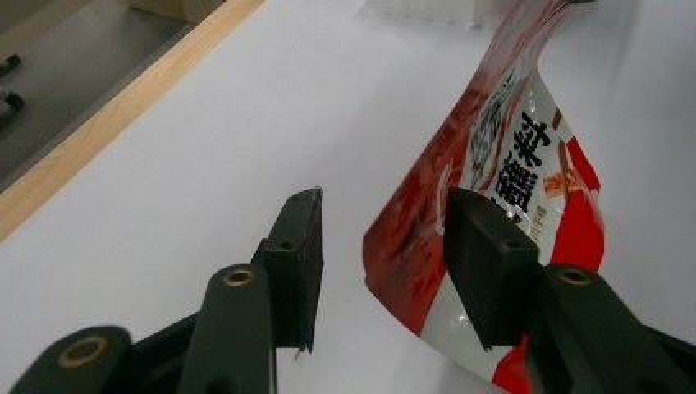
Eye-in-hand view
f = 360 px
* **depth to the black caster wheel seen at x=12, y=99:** 143 cm
